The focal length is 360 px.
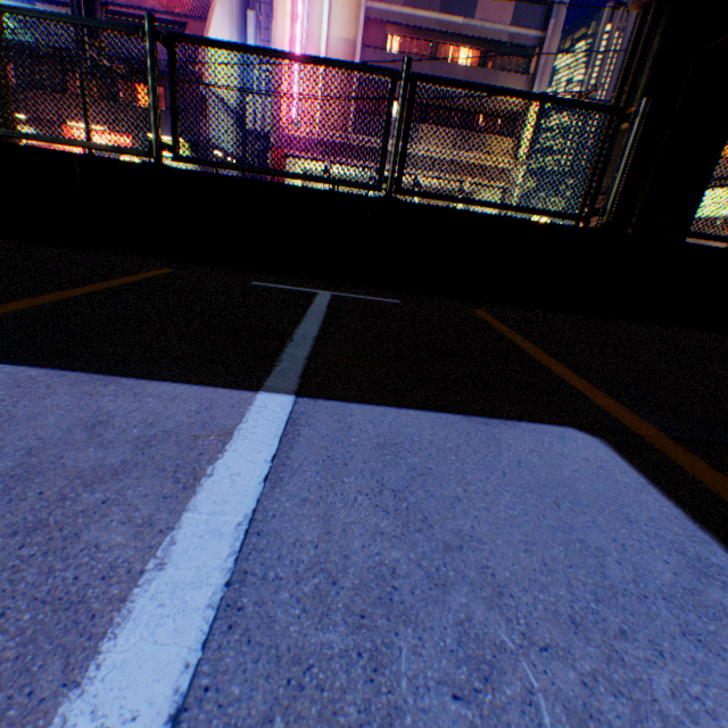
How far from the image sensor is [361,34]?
65.7ft

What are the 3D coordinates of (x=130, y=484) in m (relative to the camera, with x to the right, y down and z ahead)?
(-0.55, 0.28, 0.85)

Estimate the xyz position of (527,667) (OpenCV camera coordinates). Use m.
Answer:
(0.27, 0.49, 0.59)

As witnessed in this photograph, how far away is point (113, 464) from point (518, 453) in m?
1.17

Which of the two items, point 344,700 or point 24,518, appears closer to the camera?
point 344,700

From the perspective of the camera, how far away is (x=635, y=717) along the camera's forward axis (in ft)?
1.79

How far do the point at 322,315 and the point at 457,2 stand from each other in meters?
26.3

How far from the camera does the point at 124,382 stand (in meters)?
1.30

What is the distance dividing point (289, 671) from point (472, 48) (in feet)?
95.6

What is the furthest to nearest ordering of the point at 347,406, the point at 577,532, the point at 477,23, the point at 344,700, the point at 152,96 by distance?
the point at 477,23 → the point at 152,96 → the point at 347,406 → the point at 577,532 → the point at 344,700

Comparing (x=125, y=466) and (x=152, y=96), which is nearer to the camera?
(x=125, y=466)

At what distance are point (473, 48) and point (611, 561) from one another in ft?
94.4

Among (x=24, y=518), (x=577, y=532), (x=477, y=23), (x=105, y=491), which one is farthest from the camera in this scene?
(x=477, y=23)

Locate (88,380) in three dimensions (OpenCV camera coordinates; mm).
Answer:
(-970, 58, 1280)

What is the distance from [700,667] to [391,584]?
0.54 metres

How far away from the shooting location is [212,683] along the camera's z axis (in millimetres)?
517

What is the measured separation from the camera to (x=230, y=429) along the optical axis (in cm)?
111

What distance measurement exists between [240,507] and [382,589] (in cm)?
36

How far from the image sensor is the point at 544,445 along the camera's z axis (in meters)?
1.28

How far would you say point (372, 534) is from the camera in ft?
2.65

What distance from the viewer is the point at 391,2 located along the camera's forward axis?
1967cm

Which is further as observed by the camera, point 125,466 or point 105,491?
point 125,466

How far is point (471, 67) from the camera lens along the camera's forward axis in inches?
816
